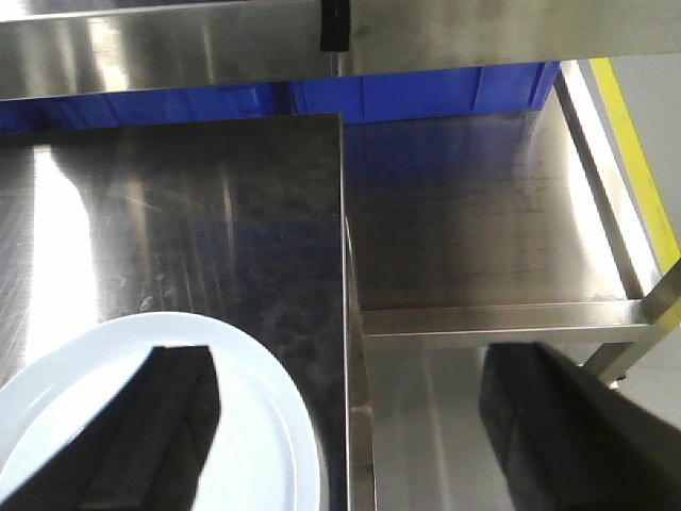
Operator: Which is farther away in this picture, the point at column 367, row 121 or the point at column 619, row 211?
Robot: point at column 367, row 121
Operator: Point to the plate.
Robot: column 261, row 448
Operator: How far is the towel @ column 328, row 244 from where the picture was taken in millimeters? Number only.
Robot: towel not visible
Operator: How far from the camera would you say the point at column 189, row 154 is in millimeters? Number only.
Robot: 401
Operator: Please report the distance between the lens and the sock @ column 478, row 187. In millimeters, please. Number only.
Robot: not in this picture
